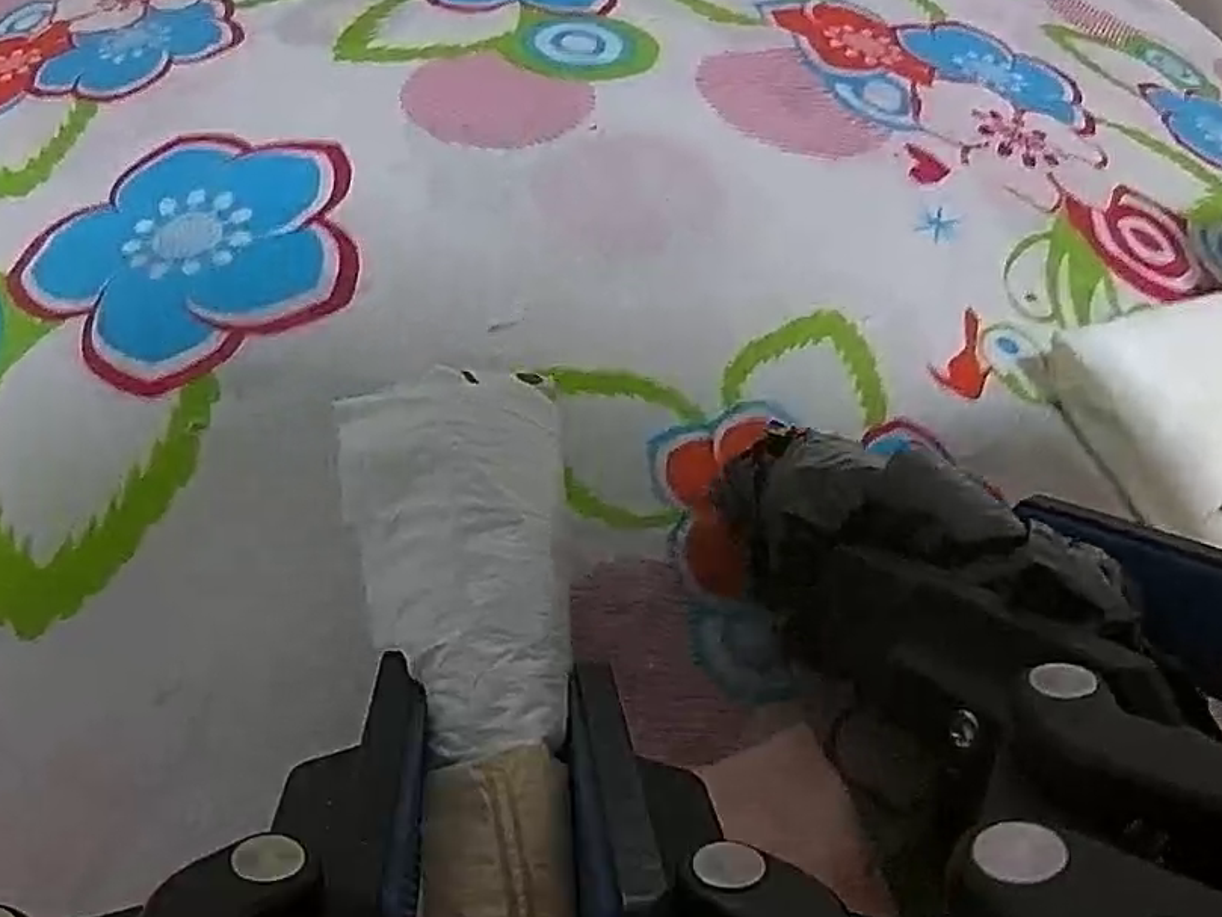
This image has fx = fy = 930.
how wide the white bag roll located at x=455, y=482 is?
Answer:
Approx. 25 millimeters.
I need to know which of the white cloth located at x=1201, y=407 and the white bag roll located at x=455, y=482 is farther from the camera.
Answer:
The white cloth.
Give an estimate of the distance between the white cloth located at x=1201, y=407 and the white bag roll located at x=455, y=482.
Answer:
Approx. 150 millimeters.
